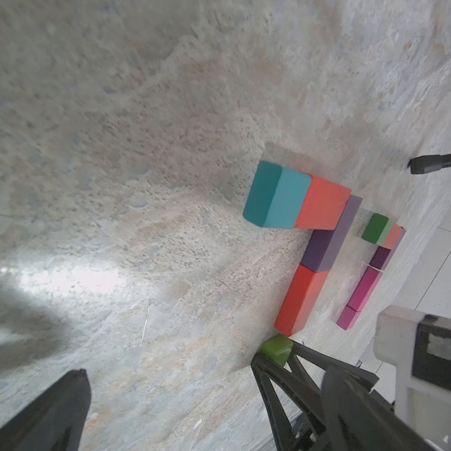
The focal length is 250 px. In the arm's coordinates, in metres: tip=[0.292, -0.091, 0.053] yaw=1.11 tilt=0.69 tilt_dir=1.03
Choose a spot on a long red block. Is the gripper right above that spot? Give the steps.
Long red block: at (308, 280)
Going straight down, the gripper lands at: (153, 313)
Offset right in the picture ≈ 0.125 m
Offset up in the picture ≈ -0.037 m (as if seen from straight overhead; perspective puts the point's pixel above the landing spot)
Picture right, in the arm's axes = (cos(yaw), sin(yaw)) = (cos(1.11), sin(1.11)) = (0.445, 0.896)
Picture up, in the arm's axes = (-sin(yaw), cos(yaw)) = (-0.896, 0.445)
Move = offset right × picture right + offset up × picture up = 0.125 × (0.445, 0.896) + (-0.037) × (-0.896, 0.445) = (0.089, 0.096) m
Goal = tip + move = (0.292, -0.091) + (0.089, 0.096) = (0.381, 0.005) m
Distance to move = √(0.089² + 0.096²) = 0.131 m
Lined up (within 0.02 m)? 0.131 ≥ 0.02, so no
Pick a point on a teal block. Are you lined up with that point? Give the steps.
Teal block: at (280, 185)
Going straight down, the gripper lands at: (153, 313)
Offset right in the picture ≈ 0.065 m
Offset up in the picture ≈ 0.050 m
Picture right, in the arm's axes = (cos(yaw), sin(yaw)) = (cos(1.11), sin(1.11)) = (0.445, 0.896)
Picture up, in the arm's axes = (-sin(yaw), cos(yaw)) = (-0.896, 0.445)
Move = offset right × picture right + offset up × picture up = 0.065 × (0.445, 0.896) + 0.050 × (-0.896, 0.445) = (-0.016, 0.080) m
Goal = tip + move = (0.292, -0.091) + (-0.016, 0.080) = (0.276, -0.011) m
Distance to move = √((-0.016)² + 0.080²) = 0.082 m
Lined up (within 0.02 m)? 0.082 ≥ 0.02, so no
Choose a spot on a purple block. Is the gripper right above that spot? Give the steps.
Purple block: at (326, 241)
Going straight down, the gripper lands at: (153, 313)
Offset right in the picture ≈ 0.135 m
Offset up in the picture ≈ -0.007 m (as if seen from straight overhead; perspective puts the point's pixel above the landing spot)
Picture right, in the arm's axes = (cos(yaw), sin(yaw)) = (cos(1.11), sin(1.11)) = (0.445, 0.896)
Picture up, in the arm's axes = (-sin(yaw), cos(yaw)) = (-0.896, 0.445)
Move = offset right × picture right + offset up × picture up = 0.135 × (0.445, 0.896) + (-0.007) × (-0.896, 0.445) = (0.066, 0.118) m
Goal = tip + move = (0.292, -0.091) + (0.066, 0.118) = (0.358, 0.027) m
Distance to move = √(0.066² + 0.118²) = 0.135 m
Lined up (within 0.02 m)? 0.135 ≥ 0.02, so no
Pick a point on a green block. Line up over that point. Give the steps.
Green block: at (278, 346)
Going straight down, the gripper lands at: (153, 313)
Offset right in the picture ≈ 0.106 m
Offset up in the picture ≈ -0.099 m
Picture right, in the arm's axes = (cos(yaw), sin(yaw)) = (cos(1.11), sin(1.11)) = (0.445, 0.896)
Picture up, in the arm's axes = (-sin(yaw), cos(yaw)) = (-0.896, 0.445)
Move = offset right × picture right + offset up × picture up = 0.106 × (0.445, 0.896) + (-0.099) × (-0.896, 0.445) = (0.136, 0.051) m
Goal = tip + move = (0.292, -0.091) + (0.136, 0.051) = (0.428, -0.040) m
Distance to move = √(0.136² + 0.051²) = 0.145 m
Lined up already (within 0.02 m)? 0.145 ≥ 0.02, so no
